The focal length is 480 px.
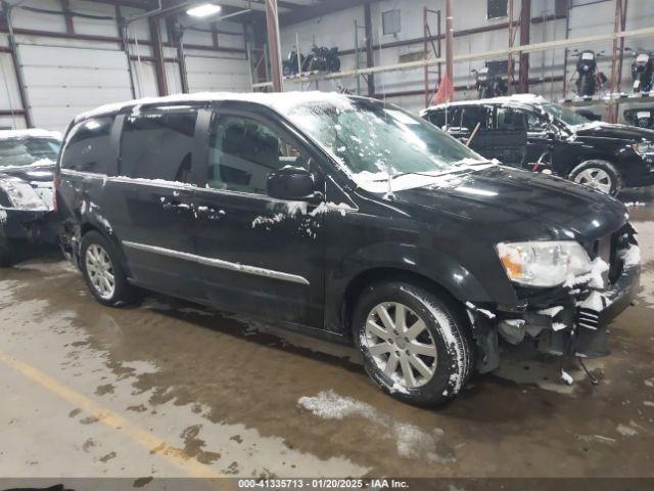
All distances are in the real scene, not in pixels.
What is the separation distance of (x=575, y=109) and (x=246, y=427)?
40.3 ft

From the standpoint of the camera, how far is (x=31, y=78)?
1237 cm

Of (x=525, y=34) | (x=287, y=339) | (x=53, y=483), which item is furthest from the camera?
(x=525, y=34)

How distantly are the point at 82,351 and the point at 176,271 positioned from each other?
2.86 feet

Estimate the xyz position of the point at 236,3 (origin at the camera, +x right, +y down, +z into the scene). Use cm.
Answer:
(-290, -774, 1534)

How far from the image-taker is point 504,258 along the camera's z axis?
2141mm

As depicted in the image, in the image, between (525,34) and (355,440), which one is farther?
(525,34)

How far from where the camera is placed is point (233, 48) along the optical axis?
17.7 meters

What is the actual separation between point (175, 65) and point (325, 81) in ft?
17.6

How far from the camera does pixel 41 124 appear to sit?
12.6 meters

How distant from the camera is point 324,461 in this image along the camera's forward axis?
2168 millimetres

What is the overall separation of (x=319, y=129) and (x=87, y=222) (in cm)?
238

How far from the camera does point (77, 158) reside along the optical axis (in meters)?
4.09

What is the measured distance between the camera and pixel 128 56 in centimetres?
1446

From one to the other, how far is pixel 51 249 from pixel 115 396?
14.4ft

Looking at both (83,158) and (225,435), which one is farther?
(83,158)

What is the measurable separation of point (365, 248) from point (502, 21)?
13537 mm

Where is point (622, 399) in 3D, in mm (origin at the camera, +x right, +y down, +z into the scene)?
(1542, 801, 2496)

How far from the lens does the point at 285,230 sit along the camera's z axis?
8.95 feet

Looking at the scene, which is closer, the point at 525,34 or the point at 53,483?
the point at 53,483

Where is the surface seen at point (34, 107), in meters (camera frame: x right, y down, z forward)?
(-7.59, -3.56, 12.41)

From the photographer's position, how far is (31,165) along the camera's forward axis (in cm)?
610

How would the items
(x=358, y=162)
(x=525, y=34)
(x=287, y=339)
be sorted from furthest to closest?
(x=525, y=34) → (x=287, y=339) → (x=358, y=162)
